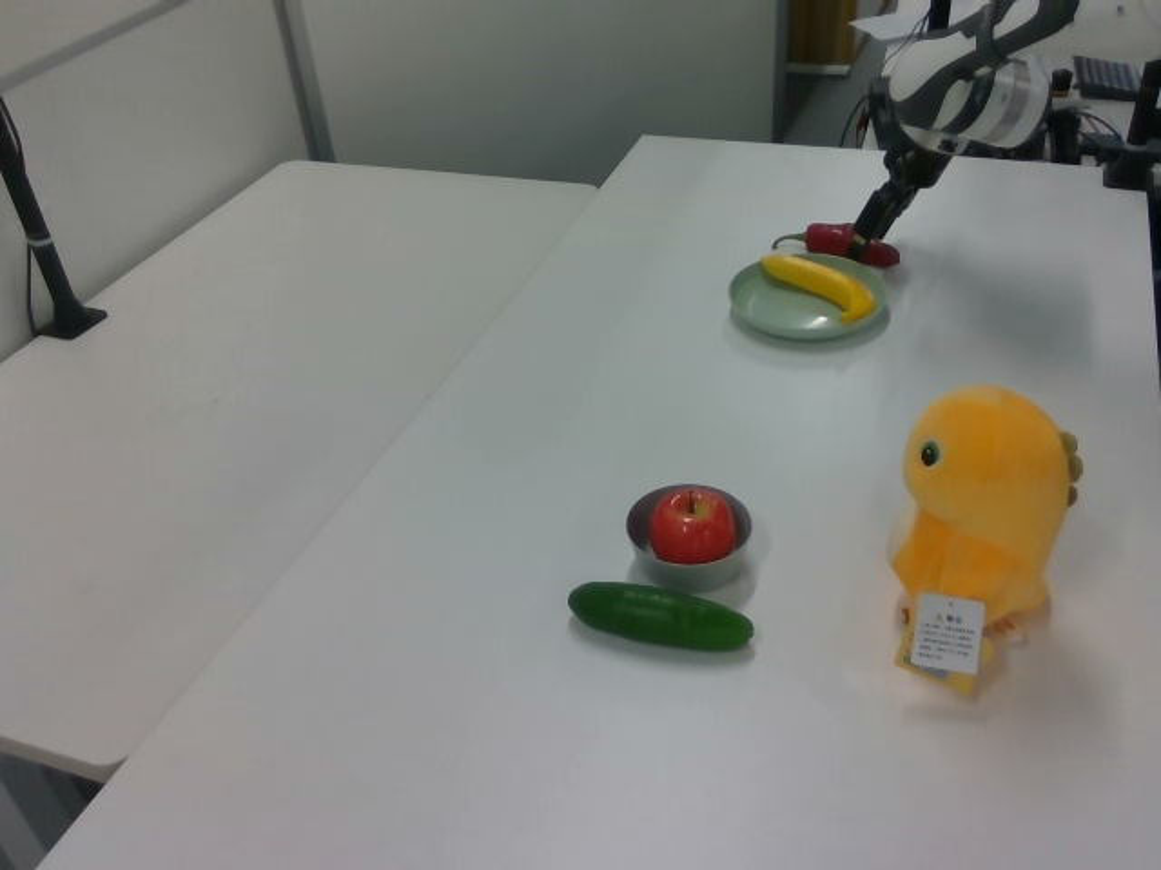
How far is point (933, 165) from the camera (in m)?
1.376
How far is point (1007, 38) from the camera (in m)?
1.099
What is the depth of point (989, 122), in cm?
122.4
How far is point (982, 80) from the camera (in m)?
1.199
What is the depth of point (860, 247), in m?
1.454
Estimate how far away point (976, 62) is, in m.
1.134
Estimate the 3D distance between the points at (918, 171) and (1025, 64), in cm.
18.9
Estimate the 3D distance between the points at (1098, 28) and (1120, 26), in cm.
1.9
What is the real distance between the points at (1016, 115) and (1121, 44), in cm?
18.6
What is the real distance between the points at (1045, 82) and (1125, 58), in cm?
17.1
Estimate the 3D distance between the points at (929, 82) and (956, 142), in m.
0.180
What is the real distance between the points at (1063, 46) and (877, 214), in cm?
35.9
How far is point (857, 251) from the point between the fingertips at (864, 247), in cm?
5.2
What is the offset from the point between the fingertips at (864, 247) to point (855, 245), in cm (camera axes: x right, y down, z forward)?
-2.4, 0.6, -4.7
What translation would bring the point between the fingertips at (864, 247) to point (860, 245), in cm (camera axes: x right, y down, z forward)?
-1.8, 0.6, -5.2
